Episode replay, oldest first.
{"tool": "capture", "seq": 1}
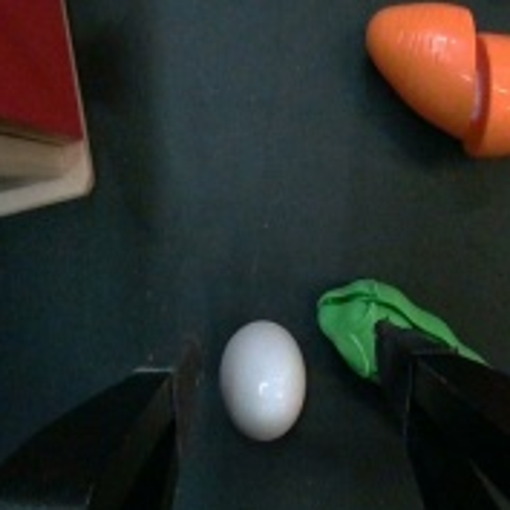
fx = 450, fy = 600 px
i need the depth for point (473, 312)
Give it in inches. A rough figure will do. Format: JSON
{"estimate_in": 8}

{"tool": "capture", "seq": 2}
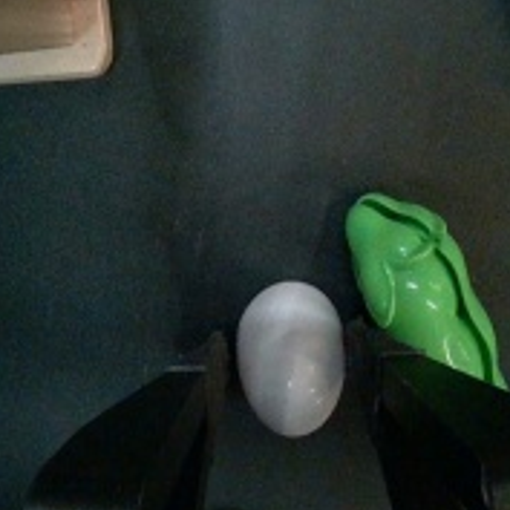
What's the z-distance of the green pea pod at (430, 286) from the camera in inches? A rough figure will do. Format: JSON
{"estimate_in": 5}

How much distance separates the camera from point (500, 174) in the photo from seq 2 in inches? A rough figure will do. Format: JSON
{"estimate_in": 6}

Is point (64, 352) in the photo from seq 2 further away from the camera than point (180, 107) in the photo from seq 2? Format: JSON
{"estimate": true}

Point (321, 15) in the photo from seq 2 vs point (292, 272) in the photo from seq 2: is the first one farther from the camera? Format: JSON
{"estimate": false}

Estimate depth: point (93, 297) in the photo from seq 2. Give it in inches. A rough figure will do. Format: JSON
{"estimate_in": 6}

